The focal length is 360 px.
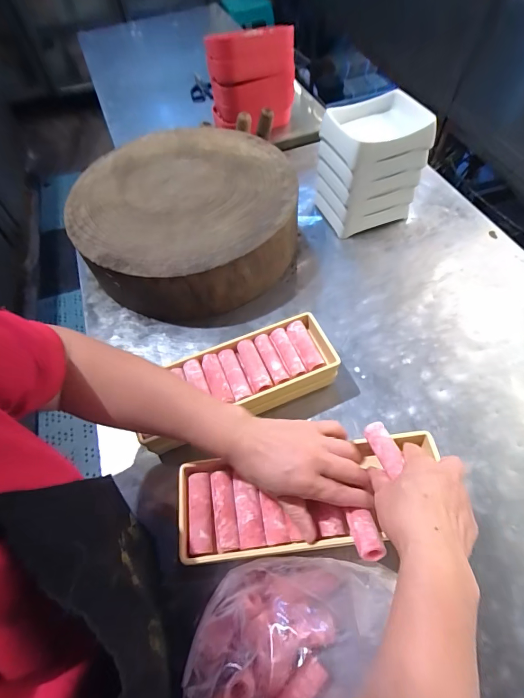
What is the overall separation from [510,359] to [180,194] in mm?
605

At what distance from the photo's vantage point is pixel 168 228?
0.586 m

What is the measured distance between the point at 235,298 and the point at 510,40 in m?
1.292

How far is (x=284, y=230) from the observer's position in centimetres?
57.8

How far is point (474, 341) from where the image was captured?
1.855 feet

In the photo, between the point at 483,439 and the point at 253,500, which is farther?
the point at 483,439

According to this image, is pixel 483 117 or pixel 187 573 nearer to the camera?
pixel 187 573

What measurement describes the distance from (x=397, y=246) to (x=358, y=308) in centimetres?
17.6

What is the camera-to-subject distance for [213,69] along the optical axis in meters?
0.816

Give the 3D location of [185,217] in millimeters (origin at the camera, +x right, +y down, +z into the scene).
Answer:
(-128, -222, 596)

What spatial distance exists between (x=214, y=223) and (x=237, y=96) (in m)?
0.457

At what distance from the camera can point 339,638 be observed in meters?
0.365

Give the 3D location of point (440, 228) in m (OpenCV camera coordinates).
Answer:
(0.351, -0.238, 0.700)

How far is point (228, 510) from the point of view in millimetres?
372

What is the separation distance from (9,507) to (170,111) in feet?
3.998

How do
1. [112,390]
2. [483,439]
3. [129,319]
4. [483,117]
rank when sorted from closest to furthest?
[112,390]
[483,439]
[129,319]
[483,117]

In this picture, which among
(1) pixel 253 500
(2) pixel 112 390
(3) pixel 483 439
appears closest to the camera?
(2) pixel 112 390

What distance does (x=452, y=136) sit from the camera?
4.362 ft

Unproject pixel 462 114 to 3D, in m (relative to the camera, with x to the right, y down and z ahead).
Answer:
(0.723, -0.844, 1.279)

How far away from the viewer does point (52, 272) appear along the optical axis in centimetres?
189.4

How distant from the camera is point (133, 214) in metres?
0.607

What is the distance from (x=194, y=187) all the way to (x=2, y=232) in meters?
1.229

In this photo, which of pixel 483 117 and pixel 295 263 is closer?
pixel 295 263
